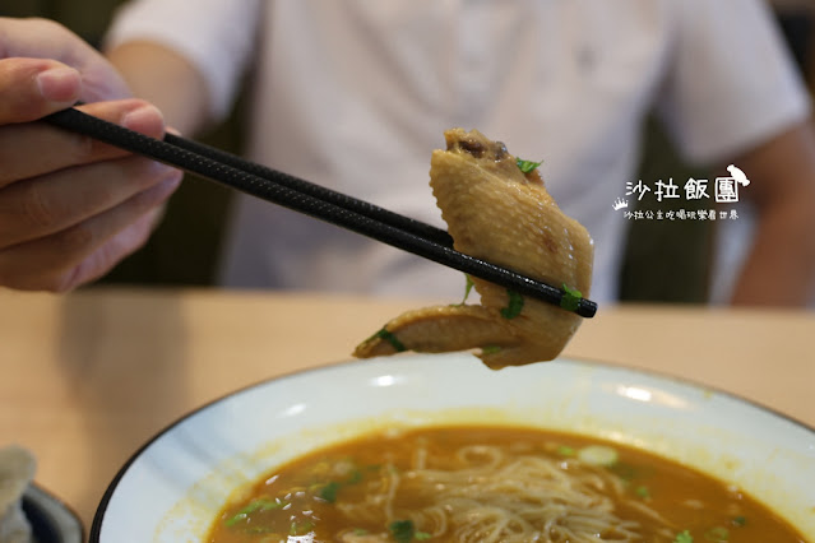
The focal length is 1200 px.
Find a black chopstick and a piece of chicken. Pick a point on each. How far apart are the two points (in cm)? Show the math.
Black chopstick: pixel (313, 204), depth ≈ 37.3 cm
Piece of chicken: pixel (499, 238), depth ≈ 38.1 cm
Offset across the image ≈ 5.9 cm
Depth offset = 38.1 − 37.3 = 0.8 cm
Straight-line distance = √(offset across the image² + depth offset²) = √(5.9² + 0.8²) = 6.0 cm
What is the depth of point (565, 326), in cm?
39.0
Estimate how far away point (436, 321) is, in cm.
39.2
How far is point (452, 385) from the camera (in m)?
0.481
